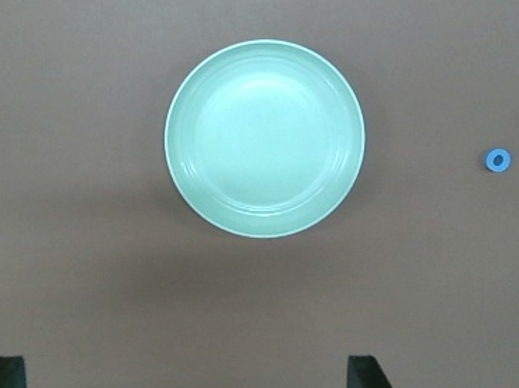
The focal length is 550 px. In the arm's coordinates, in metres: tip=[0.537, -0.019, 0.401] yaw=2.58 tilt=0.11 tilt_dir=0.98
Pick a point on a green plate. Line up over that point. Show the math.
Green plate: at (263, 139)
Where the gripper would land: (213, 145)
Gap right in the image ≈ 0.051 m
Gap up in the image ≈ 0.005 m
Image right, in the arm's axes = (cos(yaw), sin(yaw)) = (cos(2.58), sin(2.58)) = (-0.846, 0.533)
Image up, in the arm's axes = (-sin(yaw), cos(yaw)) = (-0.533, -0.846)
Move = gap right × image right + gap up × image up = 0.051 × (-0.846, 0.533) + 0.005 × (-0.533, -0.846) = (-0.046, 0.023) m
Goal = tip + move = (0.537, -0.019) + (-0.046, 0.023) = (0.491, 0.004) m
Distance to move = √((-0.046)² + 0.023²) = 0.051 m
Lined up before moving (within 0.02 m)? 0.051 ≥ 0.02, so no
